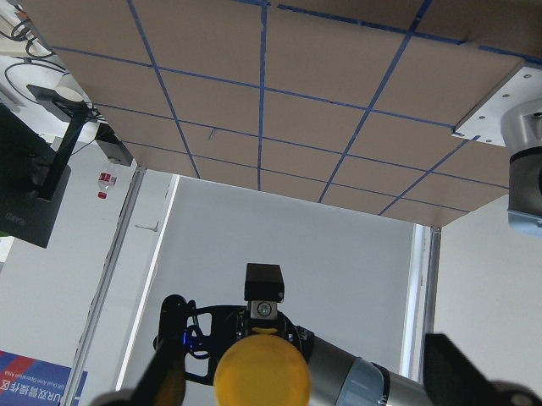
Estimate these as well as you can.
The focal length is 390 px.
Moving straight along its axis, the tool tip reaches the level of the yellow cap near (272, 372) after 96 mm.
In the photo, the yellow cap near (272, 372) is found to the left of the gripper.
